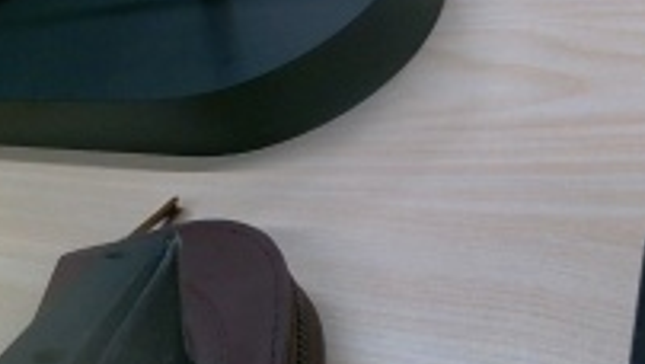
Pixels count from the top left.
Q: Estimate how far from the lens the spot at pixel (276,33) is.
A: 0.288 m.
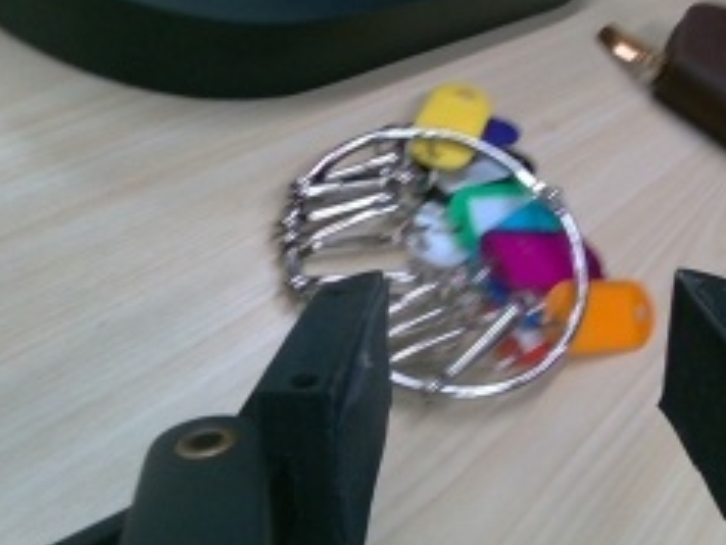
Q: Estimate how far from the lens the spot at pixel (660,267) is.
A: 0.226 m.
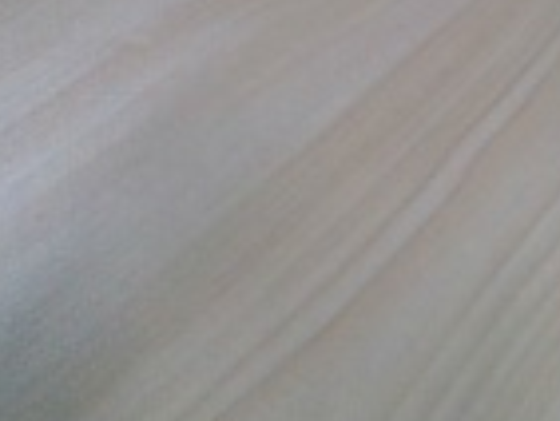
Q: Estimate how far from the lens the spot at pixel (117,407) is.
A: 0.141 m.
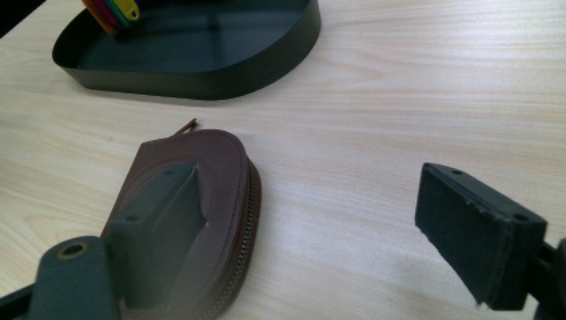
Q: Estimate how far from the lens the brown zipped pouch located at (220,175) is.
A: 0.157 m.
